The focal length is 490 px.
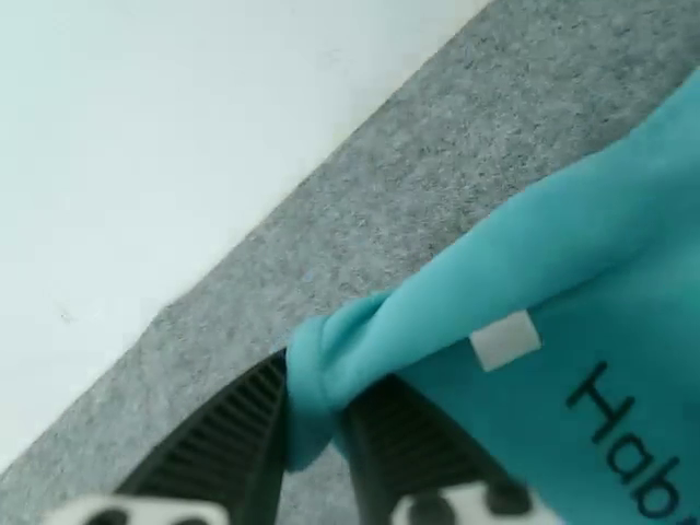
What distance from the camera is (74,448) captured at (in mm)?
359

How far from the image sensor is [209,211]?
1.016 feet

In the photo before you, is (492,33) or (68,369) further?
(68,369)

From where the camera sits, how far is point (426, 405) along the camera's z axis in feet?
0.339

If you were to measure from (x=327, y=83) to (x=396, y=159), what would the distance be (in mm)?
58

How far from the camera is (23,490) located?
38.1 cm

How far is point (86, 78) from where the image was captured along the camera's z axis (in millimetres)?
229

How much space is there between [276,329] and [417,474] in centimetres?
20.7

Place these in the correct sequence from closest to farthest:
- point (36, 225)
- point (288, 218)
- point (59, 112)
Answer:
point (59, 112)
point (36, 225)
point (288, 218)

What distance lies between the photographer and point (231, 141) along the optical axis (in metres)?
0.282

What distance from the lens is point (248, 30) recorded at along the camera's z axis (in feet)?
0.800

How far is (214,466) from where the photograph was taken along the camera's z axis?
8.6cm

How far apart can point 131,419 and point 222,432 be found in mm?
277

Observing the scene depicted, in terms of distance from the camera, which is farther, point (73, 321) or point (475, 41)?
point (73, 321)

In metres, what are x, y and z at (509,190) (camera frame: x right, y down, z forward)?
(0.075, -0.034, 0.232)

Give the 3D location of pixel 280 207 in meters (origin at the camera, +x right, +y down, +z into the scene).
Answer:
(-0.045, -0.037, 0.324)

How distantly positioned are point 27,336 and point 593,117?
34.8 centimetres
